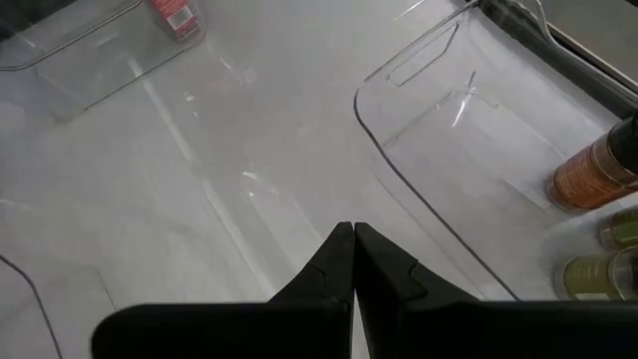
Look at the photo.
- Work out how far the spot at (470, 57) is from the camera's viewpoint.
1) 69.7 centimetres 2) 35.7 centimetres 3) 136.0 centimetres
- 2
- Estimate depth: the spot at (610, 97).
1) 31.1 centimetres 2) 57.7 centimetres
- 1
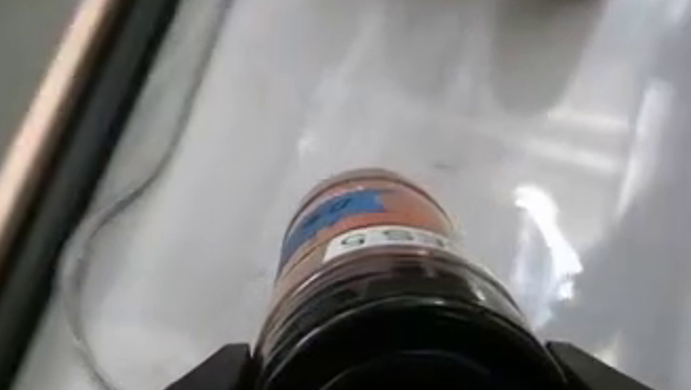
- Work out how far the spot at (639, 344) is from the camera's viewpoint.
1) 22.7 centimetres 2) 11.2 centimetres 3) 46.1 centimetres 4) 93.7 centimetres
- 1
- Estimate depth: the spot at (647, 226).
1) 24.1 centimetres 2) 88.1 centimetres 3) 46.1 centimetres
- 1
